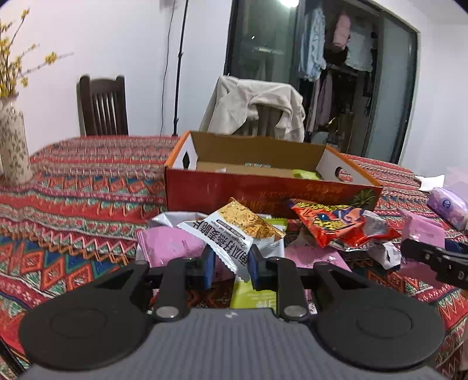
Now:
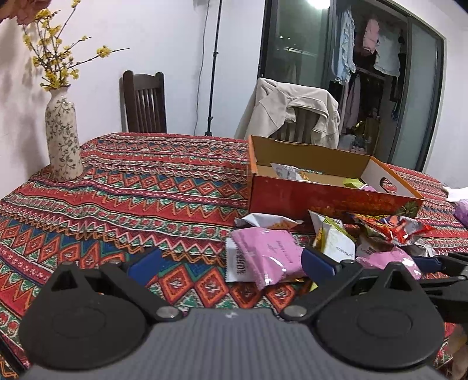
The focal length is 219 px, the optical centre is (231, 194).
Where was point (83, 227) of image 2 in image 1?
[19, 228]
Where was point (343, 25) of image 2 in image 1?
[313, 22]
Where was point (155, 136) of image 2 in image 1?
[107, 139]
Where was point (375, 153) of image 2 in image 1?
[349, 149]
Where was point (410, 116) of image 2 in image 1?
[382, 110]
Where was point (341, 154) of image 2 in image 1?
[292, 145]
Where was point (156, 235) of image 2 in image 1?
[74, 233]
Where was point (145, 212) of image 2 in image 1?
[72, 212]
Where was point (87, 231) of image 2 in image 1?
[20, 232]
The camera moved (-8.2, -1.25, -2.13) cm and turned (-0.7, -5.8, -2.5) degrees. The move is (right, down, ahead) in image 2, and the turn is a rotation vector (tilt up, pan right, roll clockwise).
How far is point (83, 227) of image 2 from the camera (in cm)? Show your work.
In image 1: (19, 228)
Lens distortion: too large to triangulate
Depth by eye: about 25.0 cm
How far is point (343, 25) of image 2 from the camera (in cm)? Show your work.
In image 1: (313, 22)
Lens distortion: too large to triangulate
Depth by eye: about 174.8 cm
